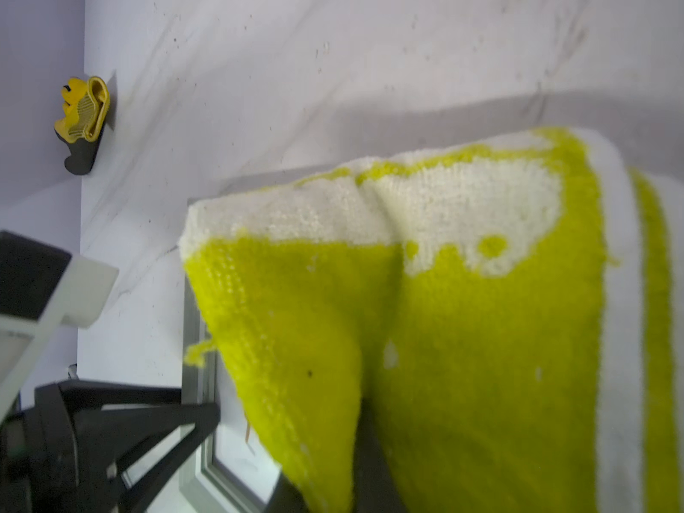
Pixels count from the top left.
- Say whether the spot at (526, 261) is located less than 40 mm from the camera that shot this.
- no
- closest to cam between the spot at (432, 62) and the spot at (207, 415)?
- the spot at (432, 62)
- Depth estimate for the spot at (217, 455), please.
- 200 mm
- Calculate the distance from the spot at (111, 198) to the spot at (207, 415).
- 324 mm
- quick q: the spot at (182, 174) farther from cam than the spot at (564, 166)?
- yes
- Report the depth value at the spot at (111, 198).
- 363 mm
